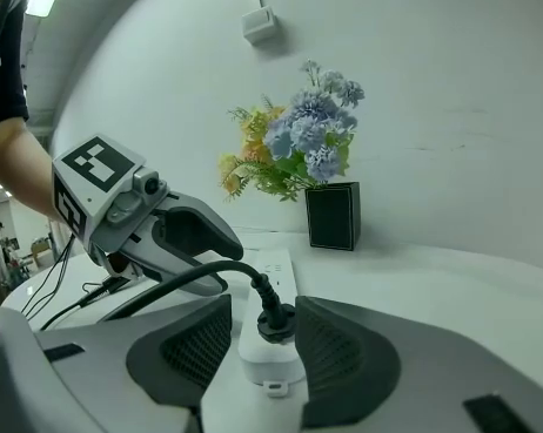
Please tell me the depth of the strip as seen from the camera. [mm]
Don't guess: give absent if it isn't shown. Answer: about 108 mm
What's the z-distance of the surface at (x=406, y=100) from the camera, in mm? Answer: about 313 mm
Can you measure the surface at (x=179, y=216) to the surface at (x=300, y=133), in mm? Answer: about 171 mm
